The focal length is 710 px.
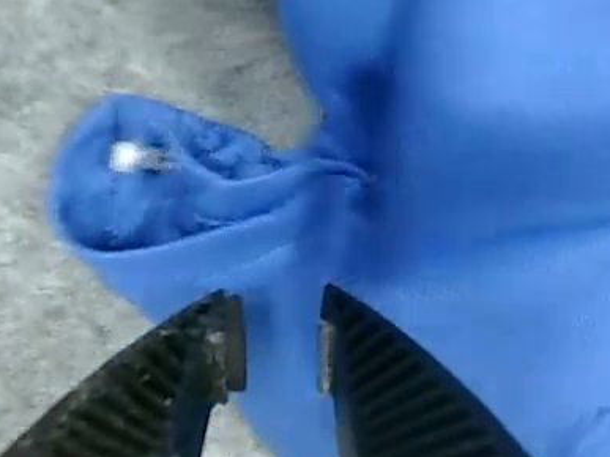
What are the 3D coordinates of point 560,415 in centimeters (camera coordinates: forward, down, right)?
(16.5, 4.2, 5.8)

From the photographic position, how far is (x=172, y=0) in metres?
0.133

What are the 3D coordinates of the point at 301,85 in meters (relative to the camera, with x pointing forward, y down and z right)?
(0.143, -0.029, -0.001)

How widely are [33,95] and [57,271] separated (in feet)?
0.133

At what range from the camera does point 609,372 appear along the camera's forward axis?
6.35 inches

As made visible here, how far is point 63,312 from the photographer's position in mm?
163

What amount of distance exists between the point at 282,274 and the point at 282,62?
45 millimetres

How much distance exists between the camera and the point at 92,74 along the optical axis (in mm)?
138

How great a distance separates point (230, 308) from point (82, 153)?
0.045 m

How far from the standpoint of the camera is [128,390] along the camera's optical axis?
0.104 meters

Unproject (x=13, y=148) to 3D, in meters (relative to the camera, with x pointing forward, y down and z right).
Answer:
(0.143, -0.016, -0.059)

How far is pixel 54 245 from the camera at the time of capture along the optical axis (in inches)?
6.07

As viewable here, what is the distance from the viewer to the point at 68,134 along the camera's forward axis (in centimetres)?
14.3

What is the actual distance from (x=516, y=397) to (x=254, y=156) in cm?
8.0

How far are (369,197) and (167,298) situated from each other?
5.0 centimetres

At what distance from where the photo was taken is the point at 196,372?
11.2 centimetres

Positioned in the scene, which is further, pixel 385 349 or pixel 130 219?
pixel 130 219

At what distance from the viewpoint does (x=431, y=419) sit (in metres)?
0.099

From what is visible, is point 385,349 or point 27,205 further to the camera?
point 27,205
